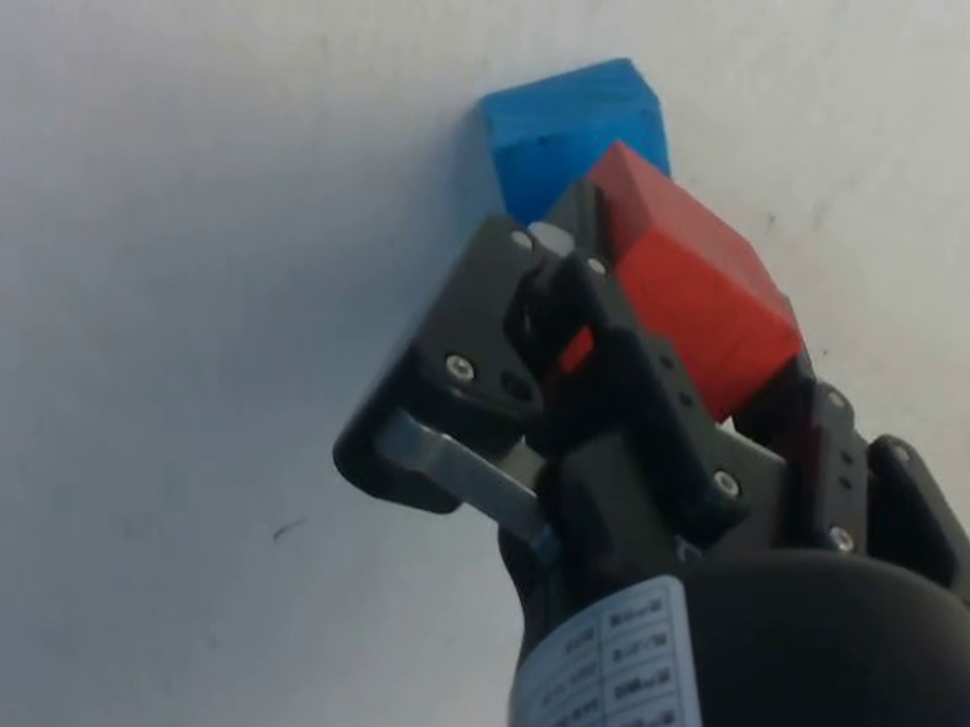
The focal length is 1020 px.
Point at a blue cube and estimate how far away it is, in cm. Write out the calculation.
Position in the image: (567, 132)
Endpoints: (494, 162), (662, 115)
Apparent size = √((662 - 494)² + (162 - 115)²) = 174 px
Real size ≈ 5.0 cm
Depth = focal length × real size / apparent size = 1020 × 5.0 / 174 = 29.3 cm
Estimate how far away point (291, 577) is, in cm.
43.6
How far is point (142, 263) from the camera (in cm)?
35.2
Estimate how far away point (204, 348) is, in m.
0.373
